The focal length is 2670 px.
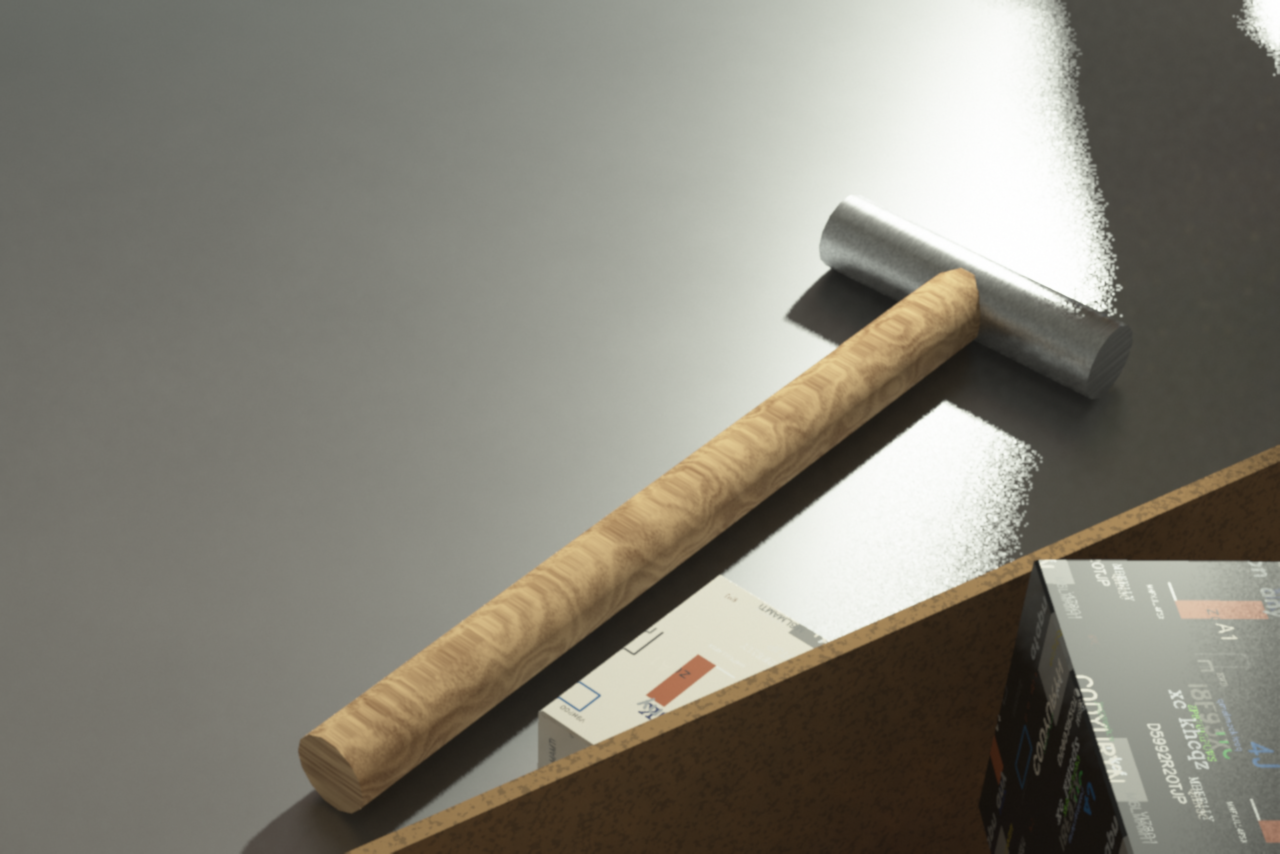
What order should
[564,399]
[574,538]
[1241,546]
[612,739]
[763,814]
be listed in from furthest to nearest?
[564,399], [574,538], [1241,546], [763,814], [612,739]

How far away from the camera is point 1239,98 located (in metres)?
1.028

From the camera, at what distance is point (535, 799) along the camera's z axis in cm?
57.4

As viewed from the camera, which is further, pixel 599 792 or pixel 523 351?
pixel 523 351

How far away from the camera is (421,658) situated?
0.738 metres

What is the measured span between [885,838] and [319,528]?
232 mm

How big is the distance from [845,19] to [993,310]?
22.5 cm

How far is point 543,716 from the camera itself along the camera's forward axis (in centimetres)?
71.0

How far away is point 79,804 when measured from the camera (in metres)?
0.725

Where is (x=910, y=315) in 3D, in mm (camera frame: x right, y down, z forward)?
(88, -36, 869)

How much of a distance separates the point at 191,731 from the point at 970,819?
0.725 feet

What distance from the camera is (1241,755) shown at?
0.538 metres

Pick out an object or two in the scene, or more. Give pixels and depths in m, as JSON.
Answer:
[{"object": "hammer", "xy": [719, 484], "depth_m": 0.803}]

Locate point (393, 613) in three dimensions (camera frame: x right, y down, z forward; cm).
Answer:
(-7.3, 5.5, 78.8)

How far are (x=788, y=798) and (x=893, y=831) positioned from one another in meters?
0.046

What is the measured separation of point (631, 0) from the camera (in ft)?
3.515

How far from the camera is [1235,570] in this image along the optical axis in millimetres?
586

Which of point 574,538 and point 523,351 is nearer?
point 574,538
